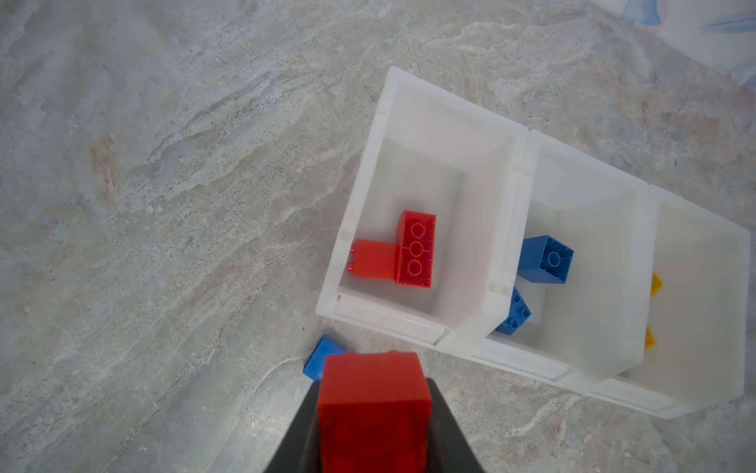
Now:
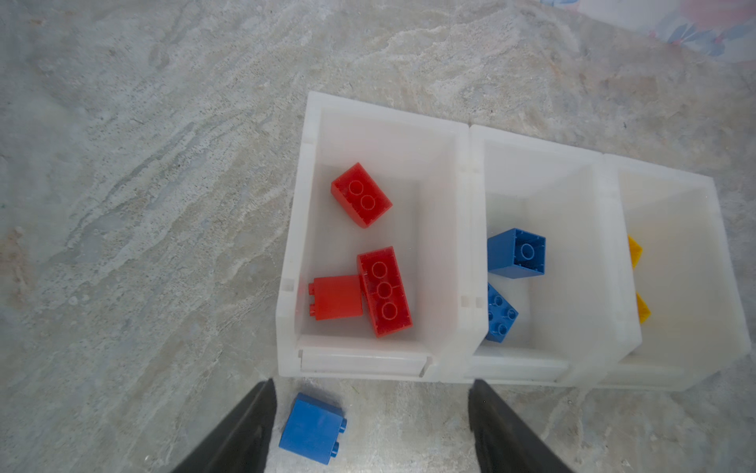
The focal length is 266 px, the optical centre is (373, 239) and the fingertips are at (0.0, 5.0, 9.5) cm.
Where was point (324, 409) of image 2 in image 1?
[345, 352]
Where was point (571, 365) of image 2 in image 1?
[570, 369]
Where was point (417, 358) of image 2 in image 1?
[436, 328]
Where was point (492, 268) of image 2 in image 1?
[519, 266]
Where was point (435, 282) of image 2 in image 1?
[465, 265]
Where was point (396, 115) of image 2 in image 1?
[465, 105]
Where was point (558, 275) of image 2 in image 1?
[577, 288]
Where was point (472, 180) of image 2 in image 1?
[521, 181]
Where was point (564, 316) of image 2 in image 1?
[574, 325]
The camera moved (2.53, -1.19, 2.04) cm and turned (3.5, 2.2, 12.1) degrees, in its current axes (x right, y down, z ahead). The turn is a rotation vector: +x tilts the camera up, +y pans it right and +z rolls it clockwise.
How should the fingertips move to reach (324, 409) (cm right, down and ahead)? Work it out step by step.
Same point in image 1: (345, 352)
Lens distortion: small
With the camera's turn undone = (345, 352) rotated by (-3.5, -2.2, -12.1) degrees = (361, 377)
Disparity in x = 361 - 324 = 37 px
Pixels from centre = 361 - 373 = -12 px
Depth = (focal length × move right - pixels from centre × move ahead) / disparity = (266 × 2.53 - (-12) × 2.04) / 37 = (672.98 - (-24.48)) / 37 = 697.46 / 37 = 18.9 cm
Right of the camera ≈ -3.5 cm
Down from the camera ≈ 11.4 cm
Offset = (right, down, depth) - fingertips = (-3.5, 11.4, 18.9) - (0.0, 5.0, 9.5) = (-3.5, 6.4, 9.4) cm
Between the fingers? no
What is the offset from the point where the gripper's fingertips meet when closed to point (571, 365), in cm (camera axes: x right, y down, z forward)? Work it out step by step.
Same point in image 1: (570, 369)
Lens distortion: small, but non-square pixels can throw off triangulation
Estimated depth ≈ 21.2 cm
Right of the camera ≈ 15.9 cm
Down from the camera ≈ 9.5 cm
Offset = (right, down, depth) - fingertips = (15.9, 9.5, 21.2) - (0.0, 5.0, 9.5) = (15.9, 4.5, 11.7) cm
Between the fingers? no
